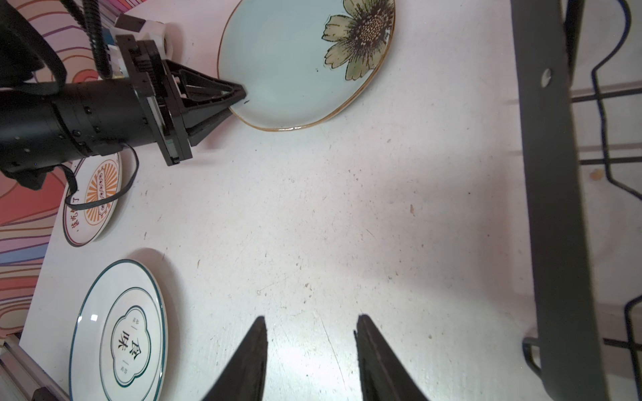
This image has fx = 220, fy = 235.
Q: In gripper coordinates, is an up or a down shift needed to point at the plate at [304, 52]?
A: up
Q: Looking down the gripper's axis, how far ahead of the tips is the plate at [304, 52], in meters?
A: 0.242
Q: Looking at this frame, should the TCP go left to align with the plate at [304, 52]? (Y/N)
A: Y
